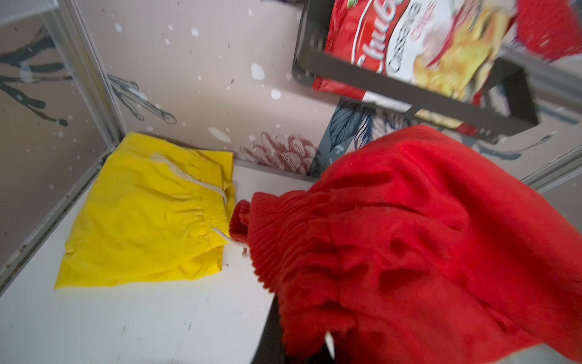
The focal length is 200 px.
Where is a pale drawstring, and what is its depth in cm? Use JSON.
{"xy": [158, 158], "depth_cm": 45.8}
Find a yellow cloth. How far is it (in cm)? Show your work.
Pixel: (144, 235)
Edge pixels: (137, 282), (165, 141)
Size in pixels = sqrt((165 - 137)^2 + (282 - 141)^2) = 144 px
True size ≈ 29.2 cm
Depth = focal length * true size / size in pixels = 200 * 29.2 / 144 = 40.6 cm
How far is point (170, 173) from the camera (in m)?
0.458
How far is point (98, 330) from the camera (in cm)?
32.2
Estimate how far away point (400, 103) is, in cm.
31.8
